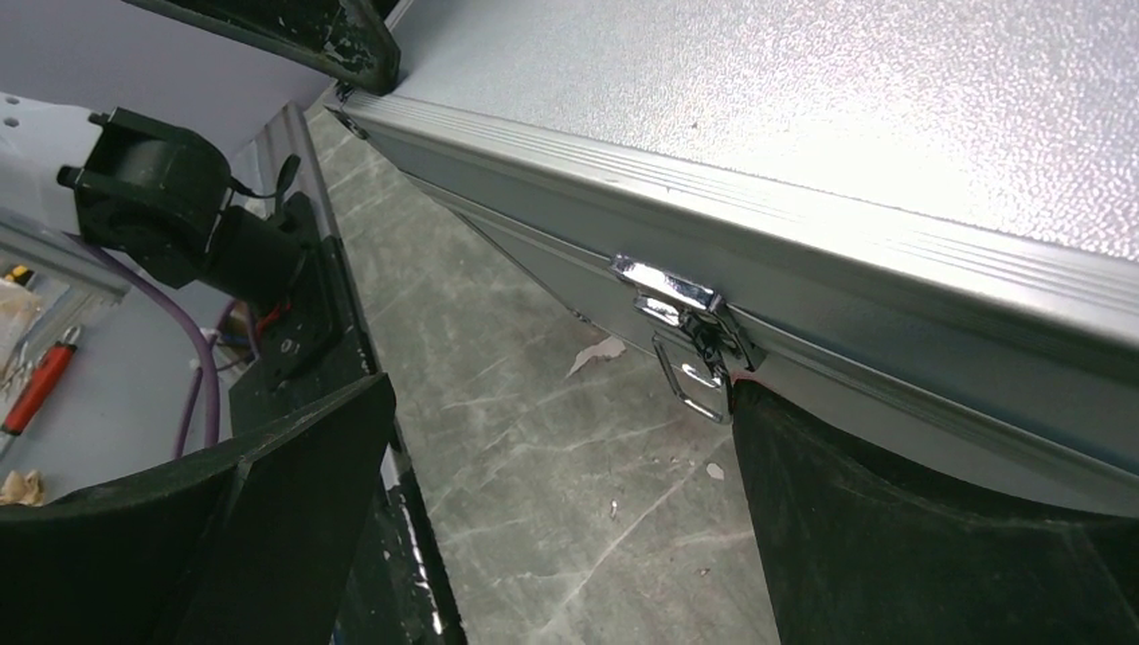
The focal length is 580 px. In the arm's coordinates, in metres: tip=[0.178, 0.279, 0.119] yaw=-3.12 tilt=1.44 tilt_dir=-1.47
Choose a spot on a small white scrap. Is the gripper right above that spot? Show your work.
Small white scrap: at (606, 350)
Going straight down, the gripper lands at: (708, 492)
Error right in the picture ≈ -0.042 m
Error up in the picture ≈ 0.075 m
Picture right, in the arm's axes = (cos(yaw), sin(yaw)) = (cos(-3.12), sin(-3.12)) = (-1.000, -0.022)
Picture up, in the arm's axes = (-sin(yaw), cos(yaw)) = (0.022, -1.000)
Move = error right * picture right + error up * picture up = -0.042 * (-1.000, -0.022) + 0.075 * (0.022, -1.000) = (0.044, -0.074) m
Goal = tip + move = (0.178, 0.279) + (0.044, -0.074) = (0.222, 0.205) m
Length of the move = sqrt(0.044^2 + (-0.074)^2) = 0.086 m
Lined up (within 0.02 m)? 0.086 >= 0.02, so no
